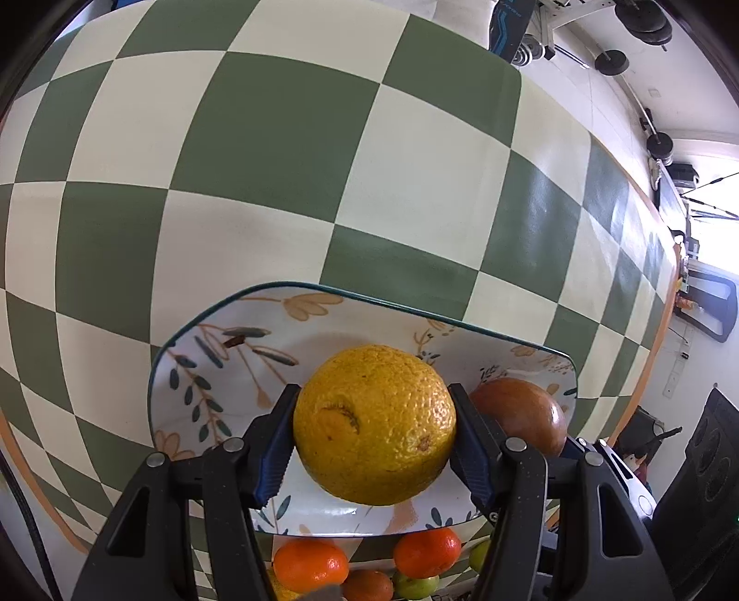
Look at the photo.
### quick check: the surface at <245, 291> or the surface at <343, 272> closer to cam?
the surface at <245, 291>

### How far back from the lens is the surface at <215, 388>? Round it.
about 4 inches

### I need to know: is the surface at <430, 209> nearer the camera than the surface at <291, 304> is?
no

### What's the camera depth reading for the surface at <231, 357>? Round it.
about 4 inches

### What's the depth to the surface at <381, 363>? Round it.
about 3 inches

### Give the 3D distance separating the surface at <231, 357> and the surface at <430, 209>. Round it.
about 4 inches

